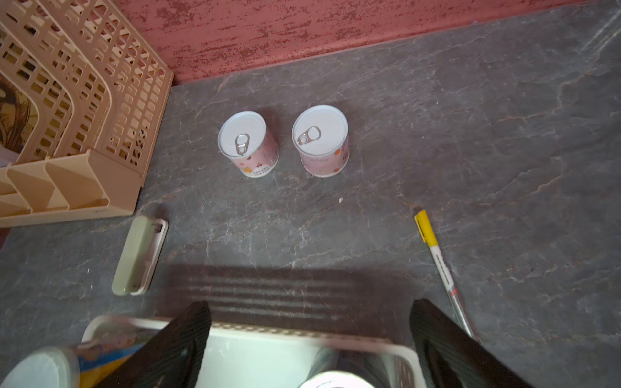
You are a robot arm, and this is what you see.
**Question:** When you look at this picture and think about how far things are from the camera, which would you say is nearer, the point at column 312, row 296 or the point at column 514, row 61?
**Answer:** The point at column 312, row 296 and the point at column 514, row 61 differ in depth, and the closer of them is the point at column 312, row 296.

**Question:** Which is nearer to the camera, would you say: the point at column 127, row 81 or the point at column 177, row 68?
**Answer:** Weighing the point at column 127, row 81 against the point at column 177, row 68 for camera distance, the nearer is the point at column 127, row 81.

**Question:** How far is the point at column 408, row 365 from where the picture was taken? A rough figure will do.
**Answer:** Along the camera's viewing axis, the point at column 408, row 365 is 0.17 metres out.

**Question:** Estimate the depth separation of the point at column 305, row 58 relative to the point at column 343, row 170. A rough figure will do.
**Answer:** Depth-wise, the point at column 305, row 58 exceeds the point at column 343, row 170 by 0.12 metres.

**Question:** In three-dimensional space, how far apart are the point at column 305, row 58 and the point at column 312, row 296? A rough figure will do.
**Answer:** The point at column 312, row 296 lies at a distance from the point at column 305, row 58 of about 0.42 metres.

